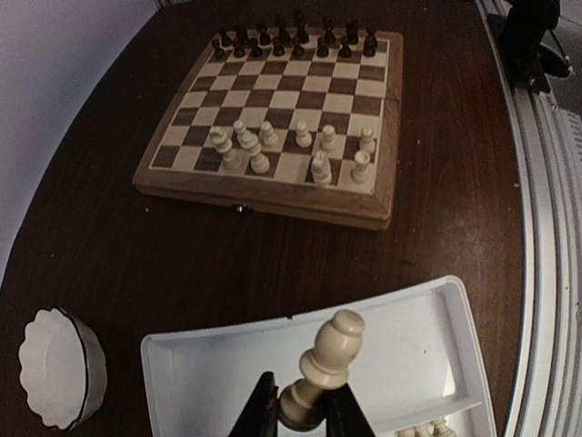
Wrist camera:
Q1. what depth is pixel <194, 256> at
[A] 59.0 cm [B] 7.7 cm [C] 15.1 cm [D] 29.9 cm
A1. D

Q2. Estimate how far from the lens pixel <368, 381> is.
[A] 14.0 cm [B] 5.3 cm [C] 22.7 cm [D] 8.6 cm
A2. C

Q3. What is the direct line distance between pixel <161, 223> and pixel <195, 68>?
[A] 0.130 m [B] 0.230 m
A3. B

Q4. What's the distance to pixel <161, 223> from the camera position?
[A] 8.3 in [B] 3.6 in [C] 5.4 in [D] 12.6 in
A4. D

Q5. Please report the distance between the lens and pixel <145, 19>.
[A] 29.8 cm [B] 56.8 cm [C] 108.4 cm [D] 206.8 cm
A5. B

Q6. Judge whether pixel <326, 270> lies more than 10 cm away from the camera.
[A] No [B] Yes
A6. B

